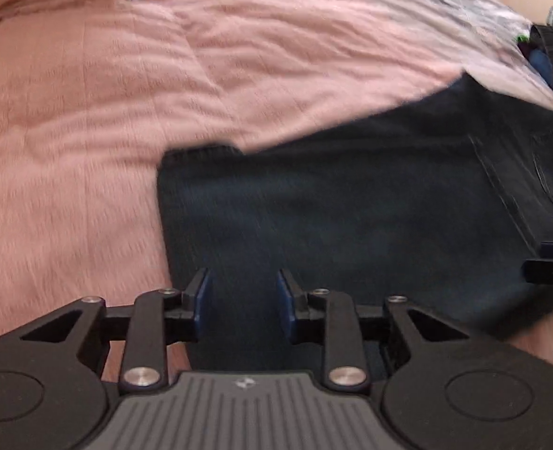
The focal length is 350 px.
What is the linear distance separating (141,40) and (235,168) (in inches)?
10.56

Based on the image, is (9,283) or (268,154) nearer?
(9,283)

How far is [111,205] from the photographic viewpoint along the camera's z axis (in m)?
0.225

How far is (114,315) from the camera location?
9.2 cm

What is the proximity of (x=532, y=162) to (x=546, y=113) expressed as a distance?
0.095m

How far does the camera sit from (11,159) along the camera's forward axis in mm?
257

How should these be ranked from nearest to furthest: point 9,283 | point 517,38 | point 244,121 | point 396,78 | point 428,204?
point 9,283 → point 428,204 → point 244,121 → point 396,78 → point 517,38

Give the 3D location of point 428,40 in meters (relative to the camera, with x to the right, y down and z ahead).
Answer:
(0.282, -0.322, 0.528)

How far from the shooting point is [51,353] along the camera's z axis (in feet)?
0.200

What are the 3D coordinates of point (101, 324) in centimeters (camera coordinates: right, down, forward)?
(-4.8, 2.9, 8.6)

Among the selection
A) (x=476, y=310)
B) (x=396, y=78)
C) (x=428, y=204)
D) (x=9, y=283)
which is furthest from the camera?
(x=396, y=78)

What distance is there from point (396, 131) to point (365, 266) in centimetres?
15.1

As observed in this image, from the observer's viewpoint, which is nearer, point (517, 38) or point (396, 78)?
point (396, 78)

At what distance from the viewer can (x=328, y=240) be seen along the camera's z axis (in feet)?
0.805

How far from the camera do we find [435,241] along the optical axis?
258 mm

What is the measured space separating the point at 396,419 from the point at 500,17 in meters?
1.209

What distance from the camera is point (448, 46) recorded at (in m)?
0.536

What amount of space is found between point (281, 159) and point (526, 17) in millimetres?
2230

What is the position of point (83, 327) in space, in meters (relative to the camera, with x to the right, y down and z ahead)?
(-0.047, 0.027, 0.075)

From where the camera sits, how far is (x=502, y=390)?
0.177ft

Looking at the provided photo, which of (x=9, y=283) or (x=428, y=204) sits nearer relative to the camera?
(x=9, y=283)

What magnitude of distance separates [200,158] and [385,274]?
0.526 feet

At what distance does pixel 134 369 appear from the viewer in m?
0.064
